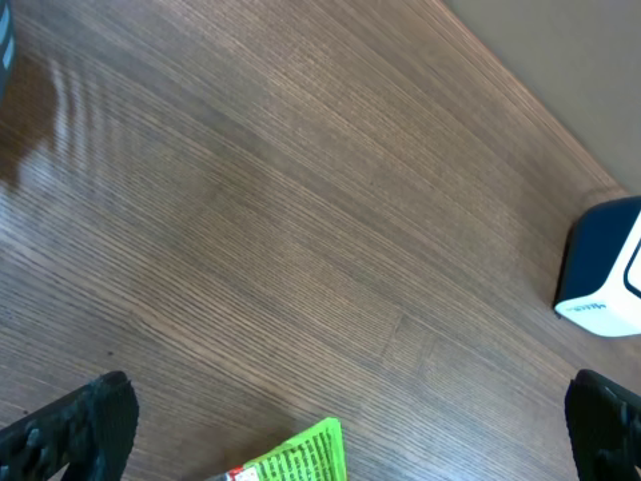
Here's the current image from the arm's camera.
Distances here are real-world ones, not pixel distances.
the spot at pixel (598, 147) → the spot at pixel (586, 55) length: 12 centimeters
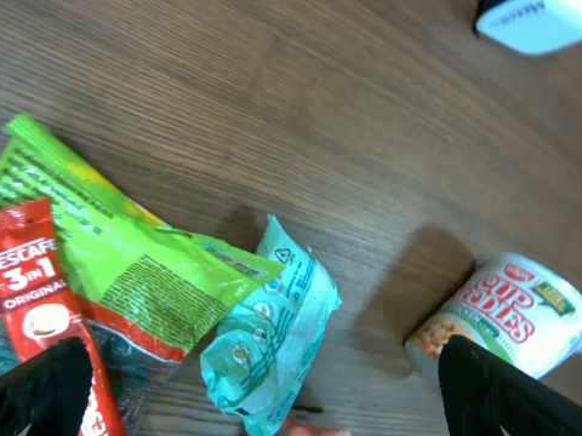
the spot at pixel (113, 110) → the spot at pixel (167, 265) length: 9 centimeters
